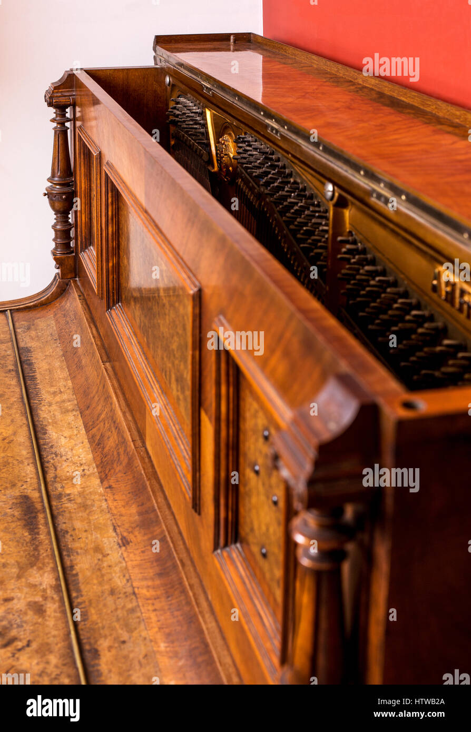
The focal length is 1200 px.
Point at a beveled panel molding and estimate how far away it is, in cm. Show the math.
Pixel: (156, 325)
Edge pixels: (109, 164), (197, 510)
Size in the image = √((197 − 109)² + (510 − 164)²) = 357 px
Actual size ≈ 53.7 cm
Distance from the camera = focal length × actual size ÷ size in the image = 1200 × 53.7 ÷ 357 = 180.5 cm
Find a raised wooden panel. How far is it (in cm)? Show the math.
Pixel: (249, 498)
Edge pixels: (219, 317), (270, 668)
Size in the image = √((270 − 219)² + (668 − 317)²) = 355 px
Actual size ≈ 43.2 cm
Distance from the camera = focal length × actual size ÷ size in the image = 1200 × 43.2 ÷ 355 = 146.0 cm
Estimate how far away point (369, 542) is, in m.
1.227
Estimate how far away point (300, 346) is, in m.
1.265
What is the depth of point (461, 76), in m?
2.004
